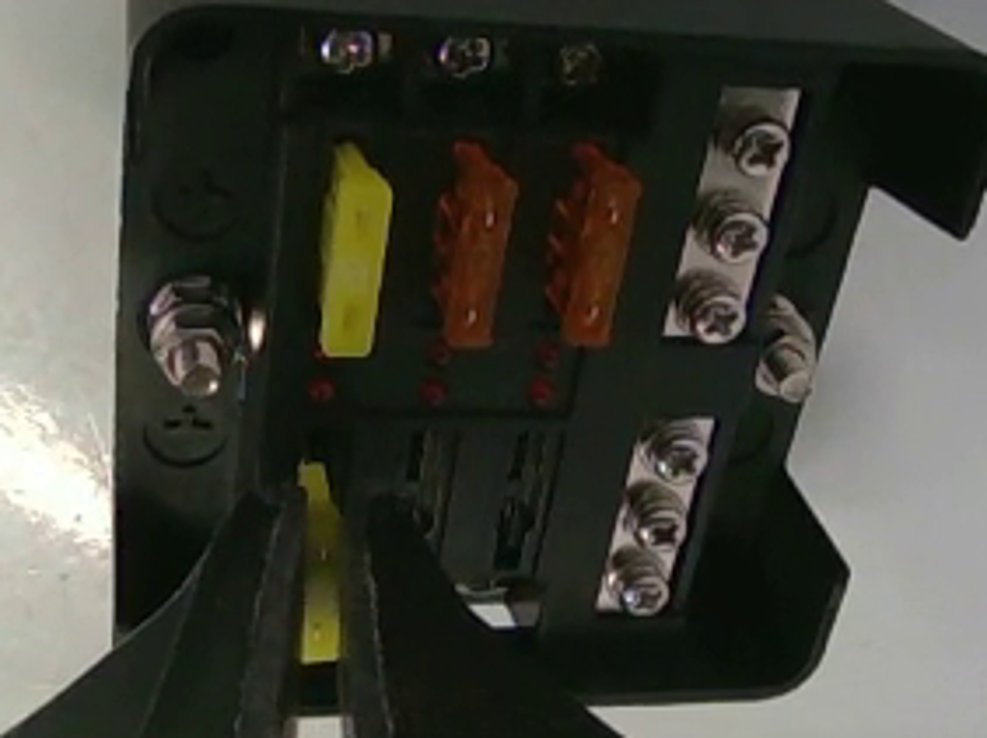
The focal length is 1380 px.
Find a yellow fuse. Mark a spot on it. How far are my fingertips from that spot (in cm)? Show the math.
Where the fingertips would meet: at (293, 519), depth ≈ 14.9 cm
Yellow fuse: at (355, 222), depth ≈ 13.4 cm
Forward = object depth - fingertip depth = 13.4 - 14.9 = -1.5 cm
Right of the fingertips ≈ 0.7 cm
Down from the fingertips ≈ -3.1 cm
Total distance = sqrt(forward^2 + right^2 + down^2) = sqrt((-1.5)^2 + 0.7^2 + (-3.1)^2) = 3.5 cm
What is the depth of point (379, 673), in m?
0.092
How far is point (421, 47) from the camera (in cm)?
14.3
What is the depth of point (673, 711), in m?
0.221
